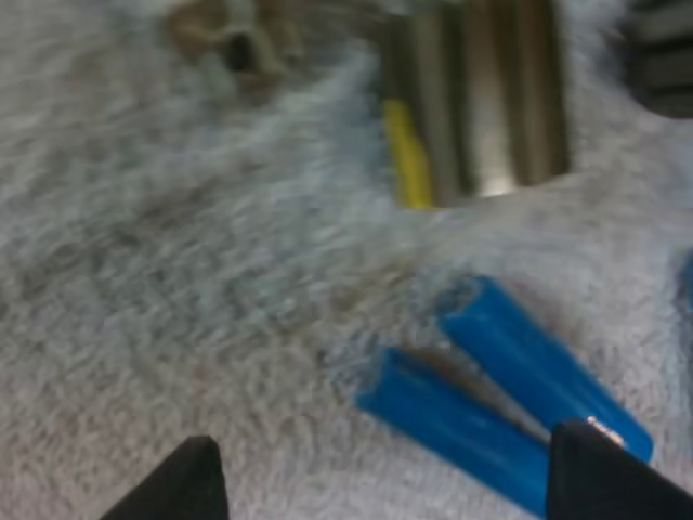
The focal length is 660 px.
Query: Tell me the distance from the viewpoint to the point at 140,495. (Unit: centimeters) Answer in a sentence.
Result: The point at 140,495 appears at a camera distance of 8.0 cm.
Query: Please report the distance between the lens and the point at 560,394. (Unit: centimeters) Answer in a sentence.
Result: The estimated depth of the point at 560,394 from the camera is 17.1 cm.
Query: Give the depth of the blue cells at 531,359 relative to the camera. (Unit: centimeters) Answer in a sentence.
Result: The distance between the camera and the blue cells at 531,359 comes out to 17.0 cm.
Query: Guess how far the point at 651,408 is from the lens. (Unit: centimeters) Answer in a sentence.
Result: The point at 651,408 is at a depth of 18.5 cm.
Query: What's the depth to the point at 366,72? (Unit: centimeters) Answer in a sentence.
Result: The range from the camera to the point at 366,72 is 16.3 cm.
